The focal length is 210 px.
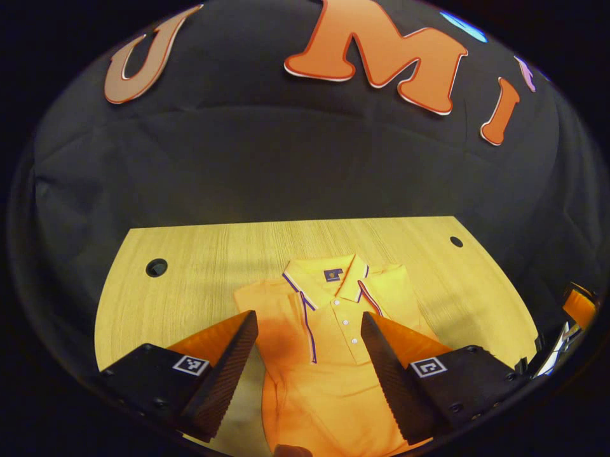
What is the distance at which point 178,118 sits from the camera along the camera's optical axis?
262mm

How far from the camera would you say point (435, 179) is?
46.7cm

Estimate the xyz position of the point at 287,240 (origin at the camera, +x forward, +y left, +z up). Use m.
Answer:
(0.477, 0.041, -0.033)

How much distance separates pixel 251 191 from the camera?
43.9 cm

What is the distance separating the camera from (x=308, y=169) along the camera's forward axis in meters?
0.416

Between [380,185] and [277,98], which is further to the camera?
[380,185]

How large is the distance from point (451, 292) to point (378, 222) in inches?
12.11

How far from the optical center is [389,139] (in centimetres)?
36.1

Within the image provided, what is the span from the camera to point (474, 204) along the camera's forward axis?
1.909 feet

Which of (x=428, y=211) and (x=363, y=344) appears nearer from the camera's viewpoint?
(x=363, y=344)

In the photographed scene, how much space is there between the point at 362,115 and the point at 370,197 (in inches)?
9.72

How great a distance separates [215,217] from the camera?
1.571 feet

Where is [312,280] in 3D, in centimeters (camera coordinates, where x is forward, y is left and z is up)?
(38.1, -1.4, -11.3)

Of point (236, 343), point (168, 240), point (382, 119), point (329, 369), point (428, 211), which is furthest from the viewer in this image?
point (428, 211)

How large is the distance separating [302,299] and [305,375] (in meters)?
0.156

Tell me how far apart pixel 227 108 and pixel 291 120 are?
0.392 ft

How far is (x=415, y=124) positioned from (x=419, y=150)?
0.075 m

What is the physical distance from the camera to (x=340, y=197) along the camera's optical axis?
0.491 meters

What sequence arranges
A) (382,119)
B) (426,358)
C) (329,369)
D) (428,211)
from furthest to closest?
(428,211) > (382,119) > (329,369) > (426,358)

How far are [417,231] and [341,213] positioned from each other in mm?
250

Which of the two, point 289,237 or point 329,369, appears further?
point 289,237

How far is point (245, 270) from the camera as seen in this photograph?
396mm

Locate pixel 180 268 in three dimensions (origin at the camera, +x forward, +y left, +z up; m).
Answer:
(0.370, 0.268, -0.095)
